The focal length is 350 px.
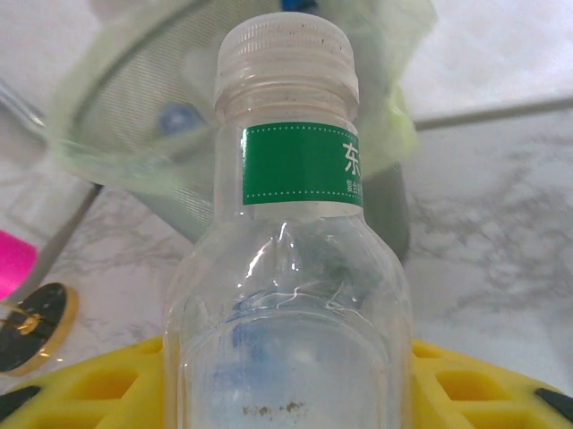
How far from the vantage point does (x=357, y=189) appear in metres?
0.087

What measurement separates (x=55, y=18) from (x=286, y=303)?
2.130 feet

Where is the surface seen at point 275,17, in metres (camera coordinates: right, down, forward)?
(-0.003, -0.050, 0.087)

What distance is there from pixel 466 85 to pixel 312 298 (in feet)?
1.650

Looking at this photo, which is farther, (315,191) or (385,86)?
(385,86)

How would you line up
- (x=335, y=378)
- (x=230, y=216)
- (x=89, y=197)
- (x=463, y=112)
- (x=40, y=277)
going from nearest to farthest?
(x=335, y=378), (x=230, y=216), (x=463, y=112), (x=40, y=277), (x=89, y=197)

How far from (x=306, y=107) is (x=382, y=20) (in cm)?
13.2

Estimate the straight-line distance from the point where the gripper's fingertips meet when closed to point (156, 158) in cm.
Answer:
13.8

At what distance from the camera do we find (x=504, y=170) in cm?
42.0

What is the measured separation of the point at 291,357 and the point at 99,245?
0.709 meters

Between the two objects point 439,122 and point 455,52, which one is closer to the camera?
point 455,52

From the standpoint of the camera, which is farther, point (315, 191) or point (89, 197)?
point (89, 197)

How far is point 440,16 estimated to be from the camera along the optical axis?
1.331ft

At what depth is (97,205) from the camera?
76.9 cm

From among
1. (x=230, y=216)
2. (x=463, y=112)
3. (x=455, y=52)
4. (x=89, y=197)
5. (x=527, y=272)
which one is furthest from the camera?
(x=89, y=197)

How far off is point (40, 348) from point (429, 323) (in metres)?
0.559

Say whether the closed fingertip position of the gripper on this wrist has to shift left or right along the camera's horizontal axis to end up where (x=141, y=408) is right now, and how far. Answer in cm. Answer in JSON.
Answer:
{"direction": "left", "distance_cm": 2.5}

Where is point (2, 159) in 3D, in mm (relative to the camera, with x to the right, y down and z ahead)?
(-563, -115, 692)

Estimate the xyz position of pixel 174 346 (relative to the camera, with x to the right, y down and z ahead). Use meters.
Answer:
(-0.023, 0.027, 0.073)

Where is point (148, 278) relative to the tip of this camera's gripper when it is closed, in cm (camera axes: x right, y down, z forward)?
(-22.2, 6.2, 46.9)

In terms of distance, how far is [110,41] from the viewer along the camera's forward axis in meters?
0.326

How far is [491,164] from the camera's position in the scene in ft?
1.419

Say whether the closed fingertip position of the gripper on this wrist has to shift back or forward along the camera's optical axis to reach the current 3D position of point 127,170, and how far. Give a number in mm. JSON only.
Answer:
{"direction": "forward", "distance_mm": 110}

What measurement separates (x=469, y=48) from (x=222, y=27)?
0.298 meters

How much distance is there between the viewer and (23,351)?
21.47 inches

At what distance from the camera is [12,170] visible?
0.706m

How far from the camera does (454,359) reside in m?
0.075
